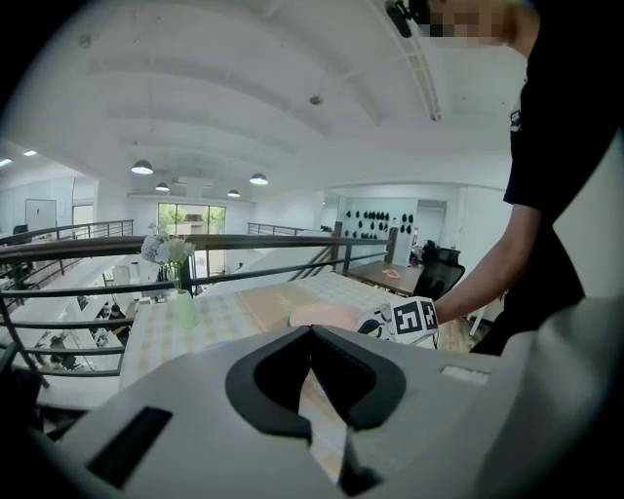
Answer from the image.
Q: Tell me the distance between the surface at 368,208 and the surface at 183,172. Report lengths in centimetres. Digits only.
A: 637.6
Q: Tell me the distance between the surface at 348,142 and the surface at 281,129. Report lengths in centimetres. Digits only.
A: 166.6
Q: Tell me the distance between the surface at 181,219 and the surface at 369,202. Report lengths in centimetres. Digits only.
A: 666.3
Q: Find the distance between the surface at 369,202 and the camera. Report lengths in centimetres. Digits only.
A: 435.0
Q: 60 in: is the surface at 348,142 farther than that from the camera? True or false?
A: true
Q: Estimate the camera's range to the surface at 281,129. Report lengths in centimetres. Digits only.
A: 294.7
